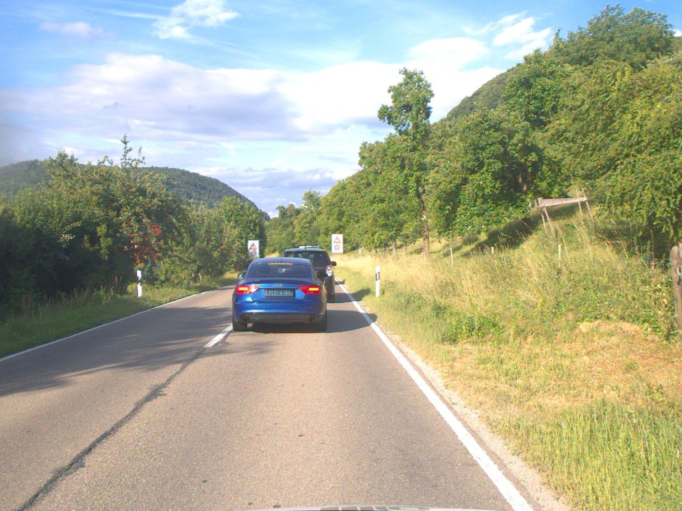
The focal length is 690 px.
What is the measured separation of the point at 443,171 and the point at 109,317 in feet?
64.8

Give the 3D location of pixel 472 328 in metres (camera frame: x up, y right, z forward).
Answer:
(-1.19, 2.21, 11.64)

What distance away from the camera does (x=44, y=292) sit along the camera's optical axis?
24351mm

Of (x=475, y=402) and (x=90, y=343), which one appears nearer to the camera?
(x=475, y=402)

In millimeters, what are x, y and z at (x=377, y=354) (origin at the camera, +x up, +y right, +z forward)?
(-1430, 546, 10450)

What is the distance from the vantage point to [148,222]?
104ft

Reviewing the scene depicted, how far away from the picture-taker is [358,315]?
1666cm

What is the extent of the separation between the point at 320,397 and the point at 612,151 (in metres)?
11.7

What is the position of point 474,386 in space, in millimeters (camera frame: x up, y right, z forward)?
(-1401, 1492, 7704)

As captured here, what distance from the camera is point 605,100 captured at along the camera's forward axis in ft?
55.3

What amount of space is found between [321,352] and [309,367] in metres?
1.44

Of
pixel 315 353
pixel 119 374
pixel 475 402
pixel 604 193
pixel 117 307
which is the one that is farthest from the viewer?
pixel 117 307

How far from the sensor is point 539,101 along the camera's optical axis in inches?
1200

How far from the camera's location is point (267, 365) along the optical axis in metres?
9.30

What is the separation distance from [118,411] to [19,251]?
53.7 ft

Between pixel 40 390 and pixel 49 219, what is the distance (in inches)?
678

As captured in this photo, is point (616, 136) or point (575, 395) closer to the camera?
point (575, 395)

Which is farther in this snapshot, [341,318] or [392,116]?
[392,116]

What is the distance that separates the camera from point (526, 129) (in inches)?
1159

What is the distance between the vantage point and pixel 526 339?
1177cm

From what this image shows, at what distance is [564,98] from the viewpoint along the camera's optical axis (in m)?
18.1

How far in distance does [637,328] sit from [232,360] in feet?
19.6

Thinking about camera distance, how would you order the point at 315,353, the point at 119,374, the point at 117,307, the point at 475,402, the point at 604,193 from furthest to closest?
the point at 117,307, the point at 604,193, the point at 315,353, the point at 119,374, the point at 475,402
